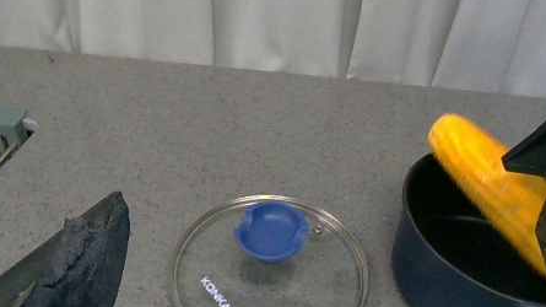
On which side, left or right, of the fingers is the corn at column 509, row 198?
right

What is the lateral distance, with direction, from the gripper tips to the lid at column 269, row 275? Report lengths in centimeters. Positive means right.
-2.3

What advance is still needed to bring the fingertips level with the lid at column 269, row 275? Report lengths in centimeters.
21.9

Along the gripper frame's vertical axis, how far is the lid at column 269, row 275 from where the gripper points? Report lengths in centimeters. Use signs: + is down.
25.9

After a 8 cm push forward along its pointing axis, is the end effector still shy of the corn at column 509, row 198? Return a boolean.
True

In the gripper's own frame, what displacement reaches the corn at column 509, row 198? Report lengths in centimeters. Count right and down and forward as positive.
15.0, 15.4, 19.3

